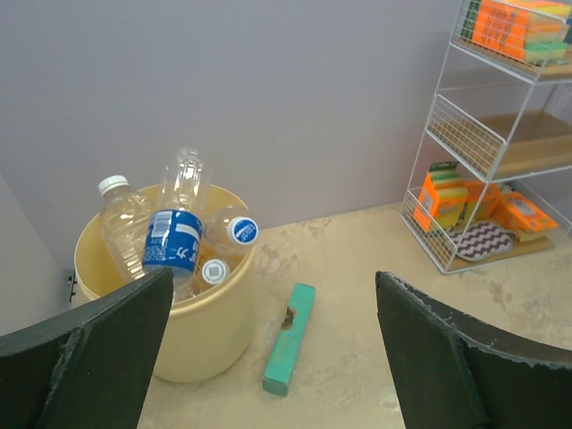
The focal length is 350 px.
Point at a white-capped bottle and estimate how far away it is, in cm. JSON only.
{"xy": [231, 231], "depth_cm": 36.9}
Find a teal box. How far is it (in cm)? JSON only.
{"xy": [279, 371], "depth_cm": 53.3}
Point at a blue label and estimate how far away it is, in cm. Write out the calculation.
Pixel: (175, 230)
Opposite edges: (146, 237), (198, 247)
Size in pixels = √((198 - 146)² + (247 - 237)²) = 53 px
Physical size ≈ 6.0 cm
Distance = focal length · physical size / size in pixels = 350 · 6.0 / 53 = 39.6 cm
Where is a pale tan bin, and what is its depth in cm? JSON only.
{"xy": [209, 331], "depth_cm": 46.1}
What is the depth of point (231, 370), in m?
0.580
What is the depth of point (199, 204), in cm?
45.0
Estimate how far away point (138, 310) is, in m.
0.113
